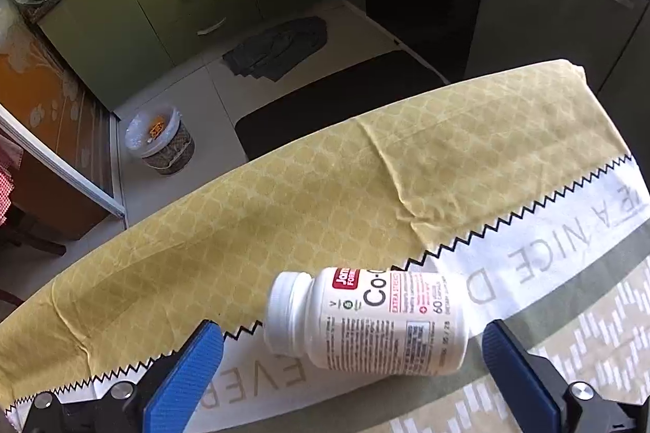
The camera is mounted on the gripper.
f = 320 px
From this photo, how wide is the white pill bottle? About 4.2 cm.
